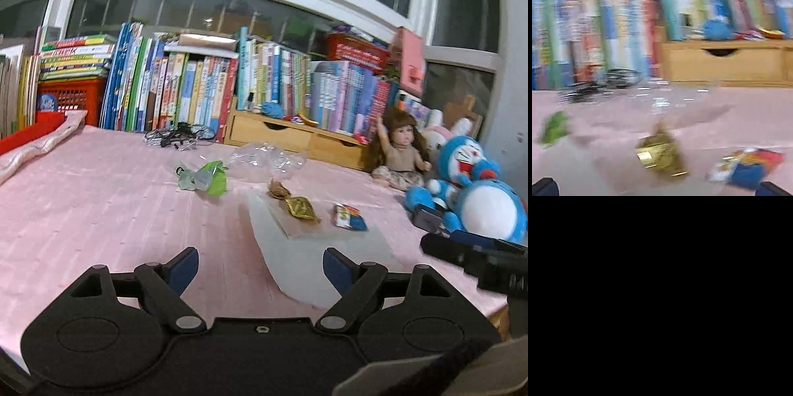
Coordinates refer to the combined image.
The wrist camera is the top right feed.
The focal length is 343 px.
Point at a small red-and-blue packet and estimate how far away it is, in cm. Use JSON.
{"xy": [749, 165], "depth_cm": 33.3}
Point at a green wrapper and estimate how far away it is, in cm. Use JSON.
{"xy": [553, 124], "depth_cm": 38.8}
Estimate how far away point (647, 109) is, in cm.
44.8
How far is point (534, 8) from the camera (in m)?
0.758
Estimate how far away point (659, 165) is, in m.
0.368
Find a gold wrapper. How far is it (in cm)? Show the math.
Position in the image: (662, 158)
Opposite edges: (646, 168), (677, 144)
Span in the image = √((677 - 646)² + (168 - 144)²) = 39 px
Physical span ≈ 4.3 cm
Depth = focal length × physical span / span in the image = 343 × 4.3 / 39 = 37.8 cm
